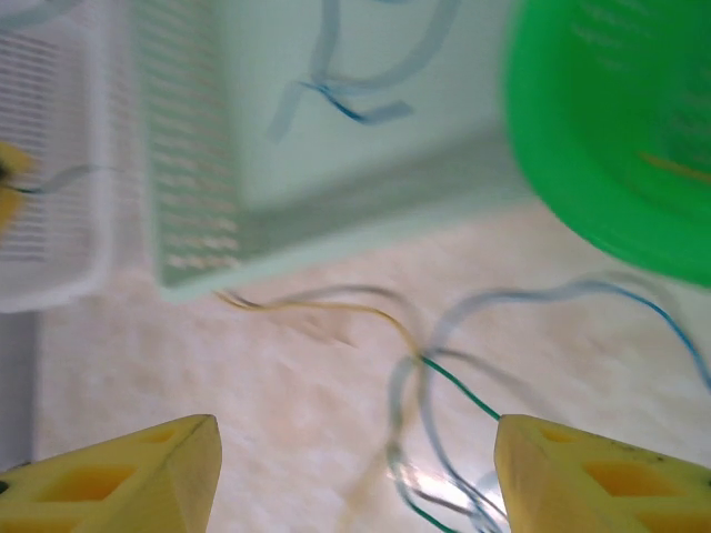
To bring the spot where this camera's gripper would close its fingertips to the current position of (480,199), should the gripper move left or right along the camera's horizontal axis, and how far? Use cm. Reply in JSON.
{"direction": "right", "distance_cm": 4.6}

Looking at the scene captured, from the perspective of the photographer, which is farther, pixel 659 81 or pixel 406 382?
pixel 406 382

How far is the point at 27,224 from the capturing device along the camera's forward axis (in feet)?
1.520

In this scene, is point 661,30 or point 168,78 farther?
point 168,78

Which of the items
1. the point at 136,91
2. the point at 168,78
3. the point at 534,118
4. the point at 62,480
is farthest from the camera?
the point at 168,78

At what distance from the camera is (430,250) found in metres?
0.263

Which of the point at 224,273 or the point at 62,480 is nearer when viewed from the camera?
the point at 62,480

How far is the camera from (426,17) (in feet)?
0.866

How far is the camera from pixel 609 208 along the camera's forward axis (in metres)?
0.127

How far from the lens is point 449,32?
25.5 centimetres

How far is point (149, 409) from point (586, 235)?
0.440m

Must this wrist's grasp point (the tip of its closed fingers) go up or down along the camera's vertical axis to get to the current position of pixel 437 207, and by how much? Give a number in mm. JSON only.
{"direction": "up", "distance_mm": 60}

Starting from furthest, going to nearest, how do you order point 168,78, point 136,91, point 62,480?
1. point 168,78
2. point 136,91
3. point 62,480

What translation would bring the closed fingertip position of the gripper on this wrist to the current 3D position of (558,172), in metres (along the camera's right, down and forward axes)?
(0.062, -0.066, 0.041)

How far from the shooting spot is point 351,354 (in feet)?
0.969

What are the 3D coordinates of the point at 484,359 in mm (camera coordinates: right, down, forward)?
(72, 49, 243)

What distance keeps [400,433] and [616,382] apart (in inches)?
4.98

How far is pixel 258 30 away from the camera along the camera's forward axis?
0.350 m

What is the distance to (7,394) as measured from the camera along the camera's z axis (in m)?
0.626

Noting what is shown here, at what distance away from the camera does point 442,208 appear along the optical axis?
0.170 metres

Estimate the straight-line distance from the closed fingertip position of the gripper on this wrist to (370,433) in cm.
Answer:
20.5

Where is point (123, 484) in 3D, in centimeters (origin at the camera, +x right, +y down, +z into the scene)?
(-3.5, 3.2, 6.4)

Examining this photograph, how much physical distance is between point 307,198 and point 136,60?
0.153 metres

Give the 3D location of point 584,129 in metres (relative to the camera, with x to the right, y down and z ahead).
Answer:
(0.075, -0.047, 0.142)

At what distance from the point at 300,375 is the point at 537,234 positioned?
0.625ft

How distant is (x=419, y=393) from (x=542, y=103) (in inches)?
7.16

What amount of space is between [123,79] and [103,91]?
0.028 m
